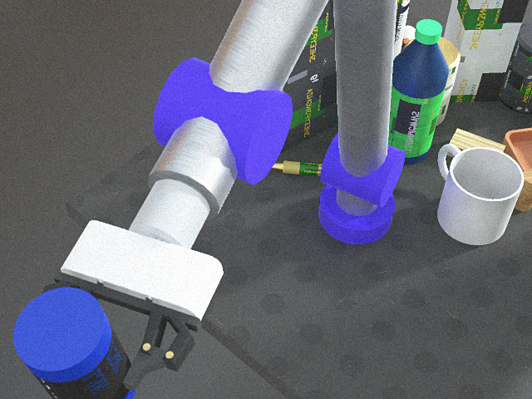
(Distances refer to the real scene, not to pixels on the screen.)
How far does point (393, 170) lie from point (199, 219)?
1.355 feet

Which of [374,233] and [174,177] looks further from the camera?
[374,233]

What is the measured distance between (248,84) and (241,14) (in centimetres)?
4.9

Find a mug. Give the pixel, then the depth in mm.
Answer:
(481,181), 987 mm

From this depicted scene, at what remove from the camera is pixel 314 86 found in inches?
39.21

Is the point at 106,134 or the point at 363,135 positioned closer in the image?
the point at 363,135

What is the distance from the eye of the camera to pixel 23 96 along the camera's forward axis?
6.637 feet

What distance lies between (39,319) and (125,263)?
0.082m

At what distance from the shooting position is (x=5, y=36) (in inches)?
85.67

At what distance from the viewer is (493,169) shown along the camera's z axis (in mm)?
965

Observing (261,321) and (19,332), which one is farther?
(261,321)

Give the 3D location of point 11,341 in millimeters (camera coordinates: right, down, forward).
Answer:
(-506, 282, 1562)

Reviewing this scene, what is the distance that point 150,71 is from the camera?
2091mm

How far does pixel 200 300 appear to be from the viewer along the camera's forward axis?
477 mm

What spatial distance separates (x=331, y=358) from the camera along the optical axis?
0.853 m

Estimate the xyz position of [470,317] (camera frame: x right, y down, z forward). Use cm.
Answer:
(23.2, 13.3, 88.9)

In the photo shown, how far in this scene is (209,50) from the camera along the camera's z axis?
2152mm

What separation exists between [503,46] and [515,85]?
63 mm
